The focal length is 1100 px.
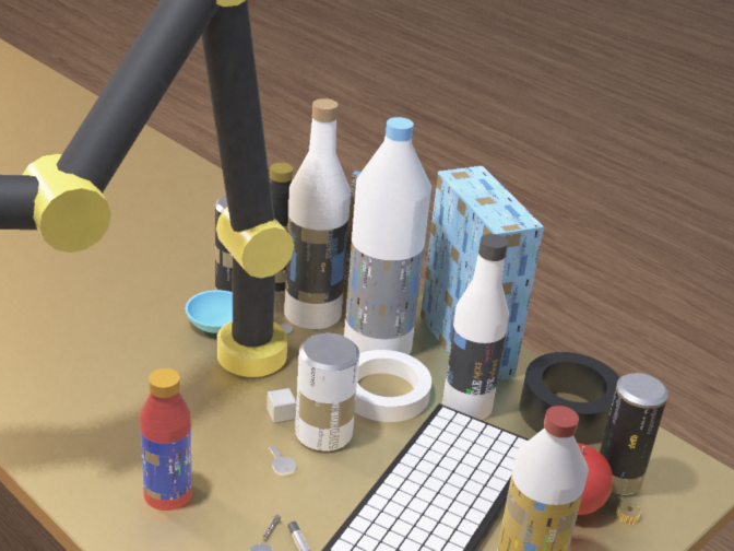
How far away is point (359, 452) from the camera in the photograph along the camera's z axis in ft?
4.05

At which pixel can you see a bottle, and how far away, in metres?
[318, 227], 1.343 metres

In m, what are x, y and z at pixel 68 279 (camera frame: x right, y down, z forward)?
(-0.407, 0.005, 1.479)

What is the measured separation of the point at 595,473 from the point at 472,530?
142 millimetres

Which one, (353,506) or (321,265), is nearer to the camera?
(353,506)

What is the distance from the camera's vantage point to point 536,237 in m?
1.26

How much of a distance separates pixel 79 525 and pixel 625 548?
0.56 m

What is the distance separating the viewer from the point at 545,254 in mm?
2894

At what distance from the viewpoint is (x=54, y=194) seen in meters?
0.97

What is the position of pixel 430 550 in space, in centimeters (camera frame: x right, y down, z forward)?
(6.4, 27.5, 109.8)

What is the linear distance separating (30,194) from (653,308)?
2011 millimetres

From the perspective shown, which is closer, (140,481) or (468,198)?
(140,481)

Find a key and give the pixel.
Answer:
[282, 462]

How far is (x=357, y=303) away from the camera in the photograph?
1.34 m

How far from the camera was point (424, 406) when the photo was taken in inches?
51.31

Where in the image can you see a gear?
(628,512)

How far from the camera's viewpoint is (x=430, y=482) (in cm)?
117.9

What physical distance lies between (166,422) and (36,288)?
0.47 m

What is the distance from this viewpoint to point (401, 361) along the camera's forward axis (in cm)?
134.4
